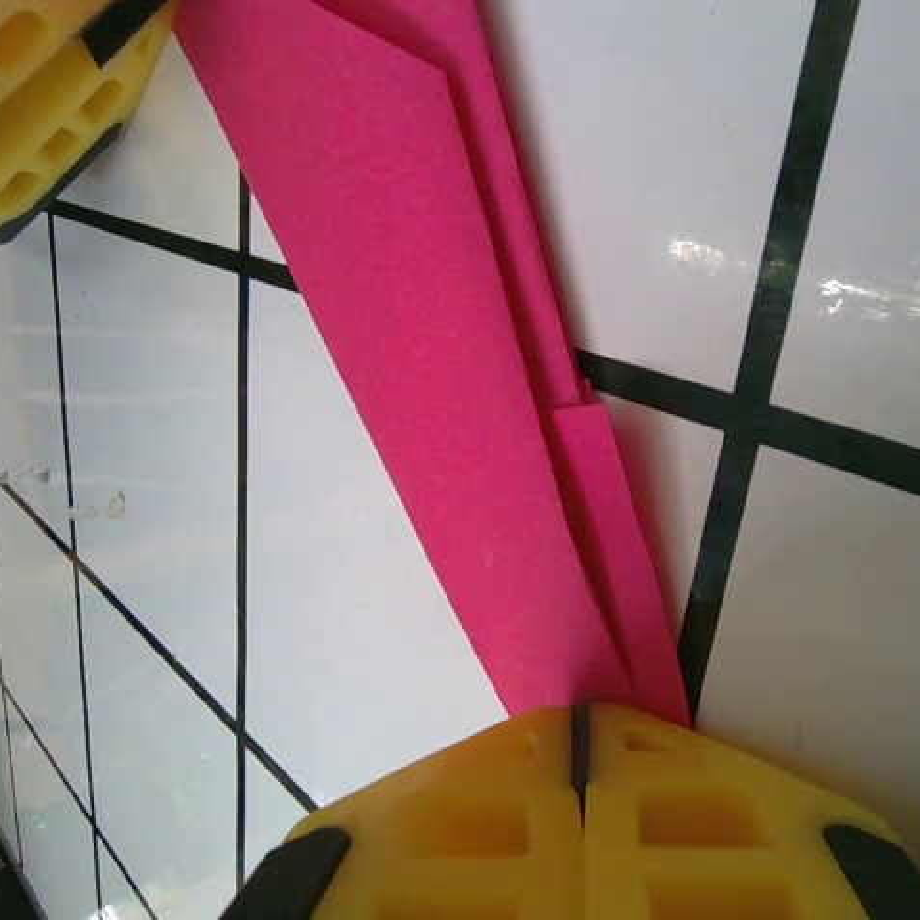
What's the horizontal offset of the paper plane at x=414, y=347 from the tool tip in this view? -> 2.2 cm to the left
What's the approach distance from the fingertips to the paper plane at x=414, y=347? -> 2.7 cm
